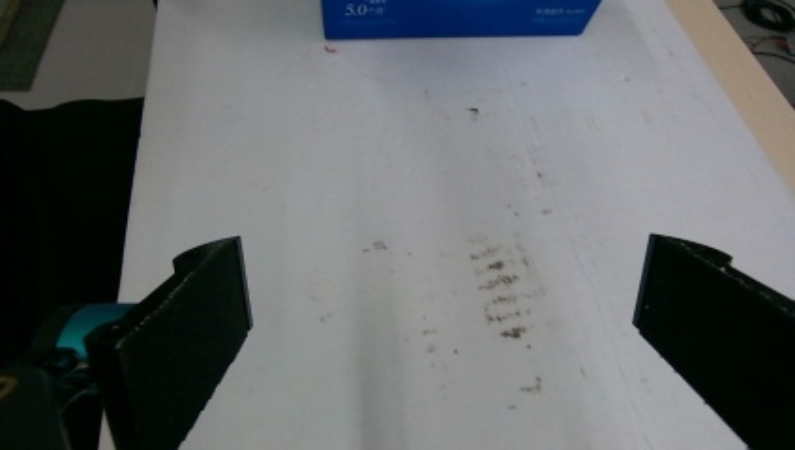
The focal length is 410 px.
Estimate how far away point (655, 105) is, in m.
0.359
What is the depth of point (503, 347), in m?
0.254
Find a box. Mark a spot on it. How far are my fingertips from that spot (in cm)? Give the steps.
Where the fingertips would meet: at (429, 248), depth: about 11.2 cm
Box: at (357, 19), depth: about 34.1 cm
Ahead = object depth - fingertip depth = 34.1 - 11.2 = 22.9 cm
Right of the fingertips: about -4.2 cm
Down from the fingertips: about -17.9 cm
Straight-line distance = sqrt(ahead^2 + right^2 + down^2) = sqrt(22.9^2 + (-4.2)^2 + (-17.9)^2) = 29.4 cm
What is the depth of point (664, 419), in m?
0.243
